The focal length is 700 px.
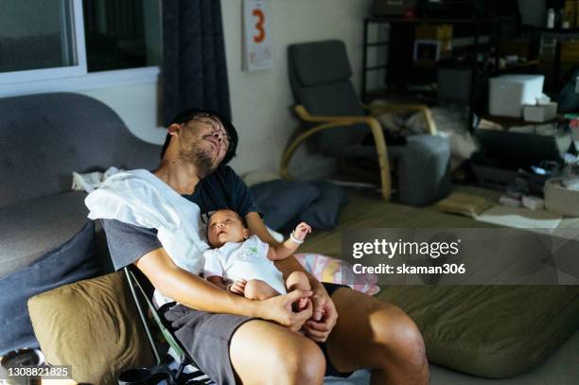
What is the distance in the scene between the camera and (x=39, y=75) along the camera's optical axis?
131 inches

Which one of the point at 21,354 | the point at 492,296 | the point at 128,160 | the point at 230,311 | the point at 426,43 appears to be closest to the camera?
the point at 230,311

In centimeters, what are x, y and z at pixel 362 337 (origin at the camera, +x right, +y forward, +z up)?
(19, 185, -38)

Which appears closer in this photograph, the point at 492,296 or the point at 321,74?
the point at 492,296

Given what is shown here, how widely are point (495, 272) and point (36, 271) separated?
186cm

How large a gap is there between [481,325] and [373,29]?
11.5 ft

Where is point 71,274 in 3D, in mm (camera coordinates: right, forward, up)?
(-742, 2381, -280)

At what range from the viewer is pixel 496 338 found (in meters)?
2.48

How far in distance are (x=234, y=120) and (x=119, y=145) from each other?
1.20m

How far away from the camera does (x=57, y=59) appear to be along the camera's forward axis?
3.48 metres

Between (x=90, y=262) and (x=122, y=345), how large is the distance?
38 cm

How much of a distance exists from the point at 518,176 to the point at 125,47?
99.8 inches

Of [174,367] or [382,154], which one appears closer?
[174,367]

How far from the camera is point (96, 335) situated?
2180 millimetres

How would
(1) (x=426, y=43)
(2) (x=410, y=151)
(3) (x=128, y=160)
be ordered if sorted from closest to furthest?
(3) (x=128, y=160) < (2) (x=410, y=151) < (1) (x=426, y=43)

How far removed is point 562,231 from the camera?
3.62 m

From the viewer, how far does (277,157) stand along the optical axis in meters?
4.88

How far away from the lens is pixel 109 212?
1872 mm

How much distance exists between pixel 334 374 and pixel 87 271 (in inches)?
39.1

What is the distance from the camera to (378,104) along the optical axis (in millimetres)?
5188

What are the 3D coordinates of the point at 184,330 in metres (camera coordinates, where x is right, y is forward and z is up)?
(-0.28, 1.87, -0.37)

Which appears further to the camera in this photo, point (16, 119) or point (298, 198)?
point (298, 198)

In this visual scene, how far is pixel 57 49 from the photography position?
137 inches
